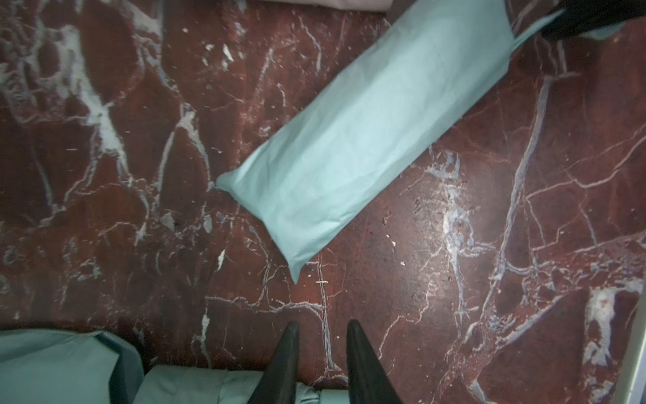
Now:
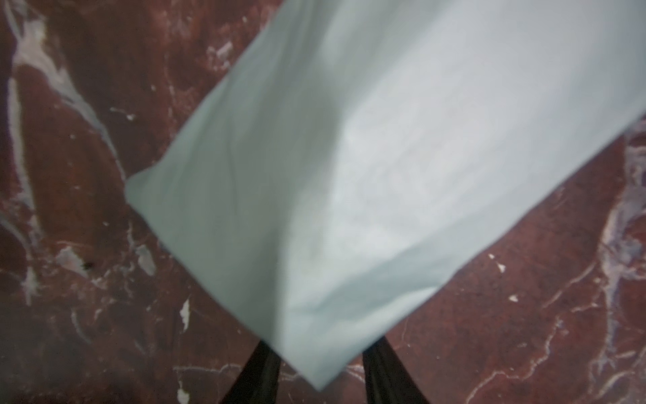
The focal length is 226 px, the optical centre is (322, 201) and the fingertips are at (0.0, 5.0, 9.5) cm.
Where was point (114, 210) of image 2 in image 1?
[199, 195]
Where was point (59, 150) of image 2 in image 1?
[182, 164]
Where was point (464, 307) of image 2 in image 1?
[377, 267]
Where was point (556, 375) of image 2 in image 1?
[435, 320]
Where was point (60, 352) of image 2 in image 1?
[140, 280]
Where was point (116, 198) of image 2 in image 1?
[202, 188]
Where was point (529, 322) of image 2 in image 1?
[414, 281]
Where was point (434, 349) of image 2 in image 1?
[361, 295]
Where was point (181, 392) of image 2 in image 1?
[205, 316]
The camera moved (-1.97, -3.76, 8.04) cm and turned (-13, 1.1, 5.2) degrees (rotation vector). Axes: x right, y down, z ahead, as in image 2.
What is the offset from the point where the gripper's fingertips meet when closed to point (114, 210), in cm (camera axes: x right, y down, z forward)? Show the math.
In image 1: (199, 195)
Lens distortion: small
Without the rotation = (199, 195) rotated by (13, -1.1, -5.2) degrees = (187, 154)
Shift in x = 187 - 114 = 73 px
Pixels from centre = 187 - 322 = -135 px
Depth = (focal length × move right - pixels from centre × move ahead) / shift = (226 × (-1.97) - (-135) × 8.04) / 73 = (-445.22 - (-1085.4)) / 73 = 640.18 / 73 = 8.8 cm
Right of the camera = (x - centre x) × depth / focal length = (114 - 322) × 8.8 / 226 = -8.1 cm
Down from the camera = (y - centre y) × depth / focal length = (210 - 201) × 8.8 / 226 = 0.4 cm
From the fingertips = (right, down, depth) - fingertips = (-8.1, 0.4, 8.8) - (0.0, 5.0, 9.5) = (-8.1, -4.6, -0.7) cm
If I closed now, would that point be between the fingertips? no
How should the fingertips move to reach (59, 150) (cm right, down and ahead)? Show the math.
In image 1: (182, 164)
Lens distortion: small
Without the rotation = (182, 164) rotated by (13, -1.1, -5.2) degrees = (162, 122)
Shift in x = 162 - 59 = 103 px
Pixels from centre = 162 - 322 = -160 px
Depth = (focal length × move right - pixels from centre × move ahead) / shift = (226 × (-1.97) - (-160) × 8.04) / 103 = (-445.22 - (-1286.4)) / 103 = 841.18 / 103 = 8.2 cm
Right of the camera ≈ -9.6 cm
Down from the camera ≈ -1.7 cm
From the fingertips = (right, down, depth) - fingertips = (-9.6, -1.7, 8.2) - (0.0, 5.0, 9.5) = (-9.6, -6.7, -1.3) cm
If I closed now, would that point be between the fingertips? no
